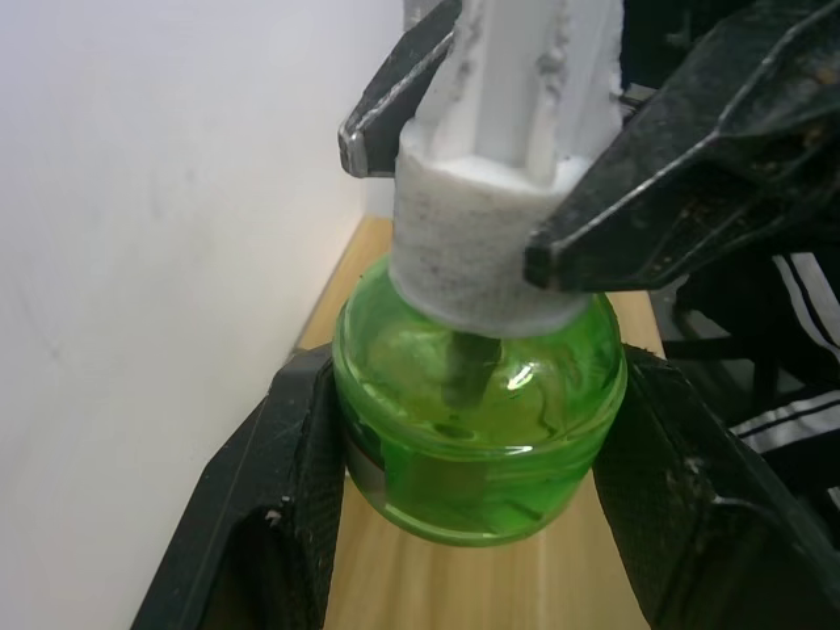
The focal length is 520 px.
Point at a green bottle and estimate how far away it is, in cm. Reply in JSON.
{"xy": [481, 419], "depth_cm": 6.4}
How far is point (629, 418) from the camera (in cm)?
7.2
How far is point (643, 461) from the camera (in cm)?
6.8
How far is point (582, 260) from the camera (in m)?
0.054
